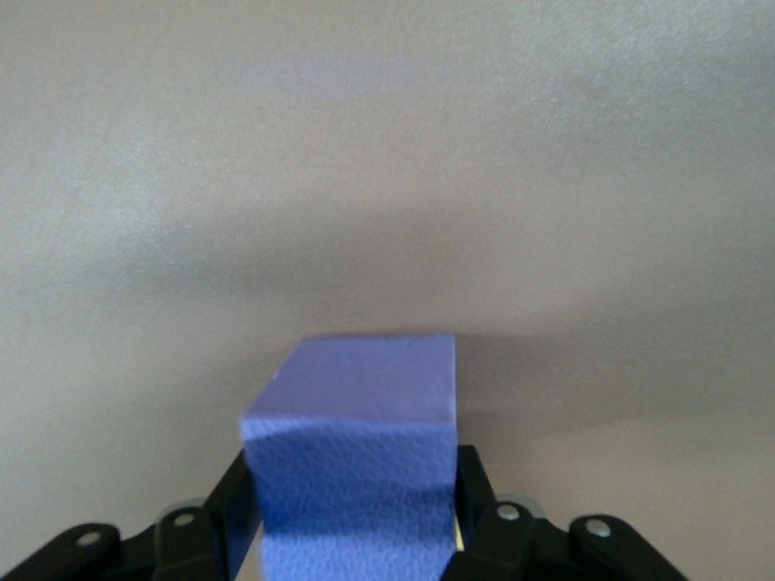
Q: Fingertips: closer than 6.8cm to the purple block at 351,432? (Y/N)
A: Y
